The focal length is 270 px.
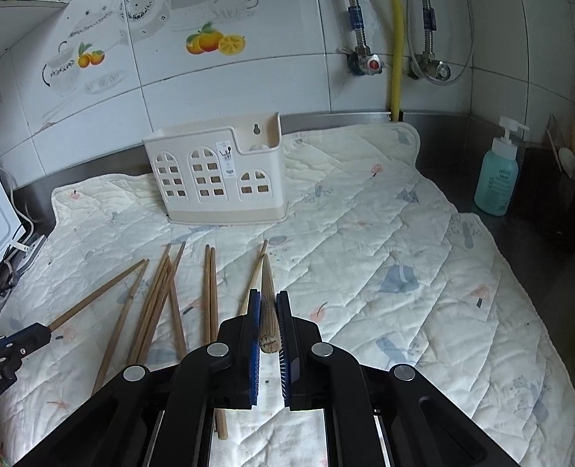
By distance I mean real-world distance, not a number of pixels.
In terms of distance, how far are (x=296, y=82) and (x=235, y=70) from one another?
0.105 m

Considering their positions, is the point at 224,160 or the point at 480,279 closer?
the point at 480,279

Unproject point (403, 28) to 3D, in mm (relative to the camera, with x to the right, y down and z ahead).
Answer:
(209, -346, 328)

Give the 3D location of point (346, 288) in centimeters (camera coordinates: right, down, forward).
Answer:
(6.1, 5.6, 26.9)

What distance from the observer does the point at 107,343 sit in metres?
0.224

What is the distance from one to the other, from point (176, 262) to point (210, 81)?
308 mm

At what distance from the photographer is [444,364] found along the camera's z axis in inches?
7.20

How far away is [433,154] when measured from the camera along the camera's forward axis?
18.60 inches

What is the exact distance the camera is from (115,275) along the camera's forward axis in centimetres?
31.0

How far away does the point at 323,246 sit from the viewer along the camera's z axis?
1.069 ft

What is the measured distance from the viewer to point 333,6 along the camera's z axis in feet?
1.069

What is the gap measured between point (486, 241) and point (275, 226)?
294 mm

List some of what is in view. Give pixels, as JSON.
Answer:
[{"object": "teal soap bottle", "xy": [497, 179]}]

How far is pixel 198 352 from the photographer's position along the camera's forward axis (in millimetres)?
74

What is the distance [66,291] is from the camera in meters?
0.285

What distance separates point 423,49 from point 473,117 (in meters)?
0.178

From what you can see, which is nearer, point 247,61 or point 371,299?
point 371,299

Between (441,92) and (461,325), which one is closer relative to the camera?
(461,325)
